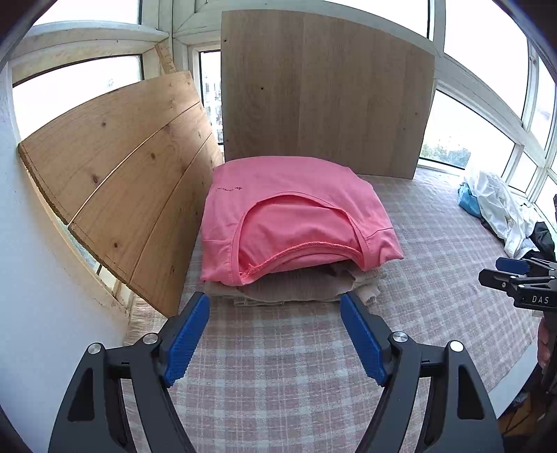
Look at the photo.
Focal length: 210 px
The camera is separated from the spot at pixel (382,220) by 27.0 centimetres.
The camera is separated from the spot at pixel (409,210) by 43.0 centimetres.
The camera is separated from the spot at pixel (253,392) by 19.2 centimetres.
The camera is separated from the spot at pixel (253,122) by 47.5 centimetres.
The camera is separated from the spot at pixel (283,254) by 23.6 centimetres.
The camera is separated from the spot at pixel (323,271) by 28.2 centimetres.
